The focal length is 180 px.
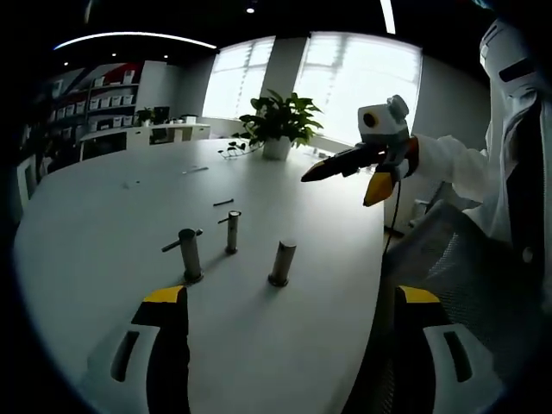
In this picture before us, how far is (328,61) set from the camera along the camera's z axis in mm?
1959

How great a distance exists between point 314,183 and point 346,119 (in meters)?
2.007

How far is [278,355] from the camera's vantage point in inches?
5.22

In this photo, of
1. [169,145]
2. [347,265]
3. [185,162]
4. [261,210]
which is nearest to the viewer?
[347,265]

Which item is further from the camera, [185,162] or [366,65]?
[366,65]

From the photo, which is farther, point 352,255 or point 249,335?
point 352,255

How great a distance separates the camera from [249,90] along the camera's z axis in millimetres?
2813

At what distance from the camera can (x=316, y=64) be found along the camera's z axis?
6.730 ft

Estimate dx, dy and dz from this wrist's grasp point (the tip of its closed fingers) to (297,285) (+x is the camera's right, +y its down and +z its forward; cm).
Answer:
(0.8, 3.9, 10.8)

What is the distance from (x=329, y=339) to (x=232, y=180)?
464 mm

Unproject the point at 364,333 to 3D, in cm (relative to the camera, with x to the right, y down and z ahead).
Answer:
(9.1, 14.6, 16.6)

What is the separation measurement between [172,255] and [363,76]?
2739 mm

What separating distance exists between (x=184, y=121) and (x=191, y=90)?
5.004 ft

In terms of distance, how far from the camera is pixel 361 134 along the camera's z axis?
261 mm

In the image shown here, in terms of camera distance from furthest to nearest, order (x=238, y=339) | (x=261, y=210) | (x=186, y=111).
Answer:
(x=186, y=111)
(x=261, y=210)
(x=238, y=339)

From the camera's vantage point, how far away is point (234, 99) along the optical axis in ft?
10.015

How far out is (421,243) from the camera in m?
0.251

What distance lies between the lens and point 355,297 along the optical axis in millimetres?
219

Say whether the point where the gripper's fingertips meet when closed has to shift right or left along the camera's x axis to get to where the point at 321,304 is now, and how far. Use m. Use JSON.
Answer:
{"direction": "right", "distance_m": 0.037}

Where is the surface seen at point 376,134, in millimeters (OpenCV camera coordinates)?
(133, -115, 235)

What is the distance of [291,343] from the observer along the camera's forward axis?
0.483ft

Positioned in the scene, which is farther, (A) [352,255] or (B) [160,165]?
(B) [160,165]

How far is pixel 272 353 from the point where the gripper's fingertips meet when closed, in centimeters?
8.2

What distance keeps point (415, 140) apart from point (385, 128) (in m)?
0.069

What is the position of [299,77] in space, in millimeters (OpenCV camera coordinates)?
(177, -2019, 2226)

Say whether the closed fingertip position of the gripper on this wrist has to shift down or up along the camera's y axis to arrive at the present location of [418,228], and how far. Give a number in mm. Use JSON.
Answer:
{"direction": "up", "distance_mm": 25}

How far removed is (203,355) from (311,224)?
31.1 centimetres
